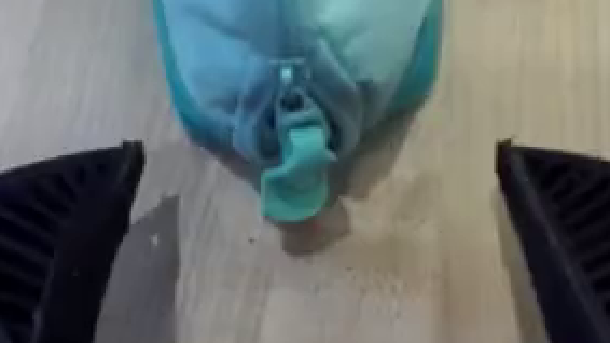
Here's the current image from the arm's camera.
The surface at (436, 20) sits 9.2 inches from the camera.
The distance between the lens and the surface at (494, 242) is 8.9 inches.
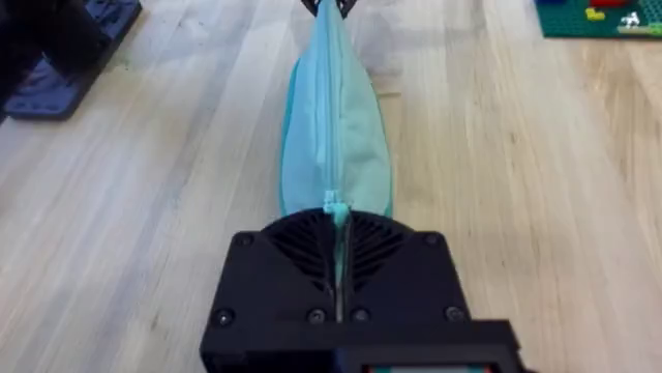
The surface at (252, 16) sits 18.3 inches from the camera.
The distance between the lens and the surface at (184, 316) is 10.7 inches.
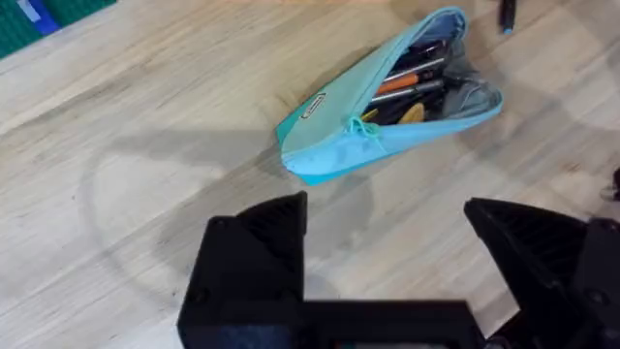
The surface at (360, 208) sits 16.2 inches from the camera.
The distance between the lens and the surface at (247, 152) is 14.9 inches.
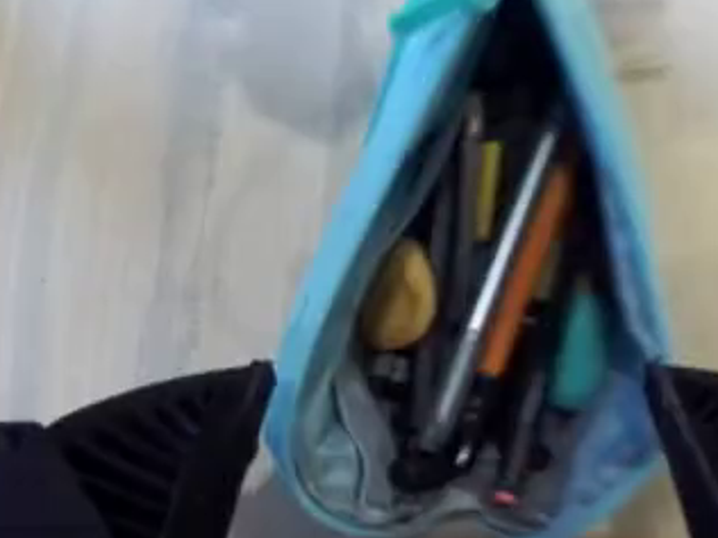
The surface at (416, 114) sits 9.9 inches from the camera.
The distance between the lens and the surface at (126, 121) is 14.3 inches.
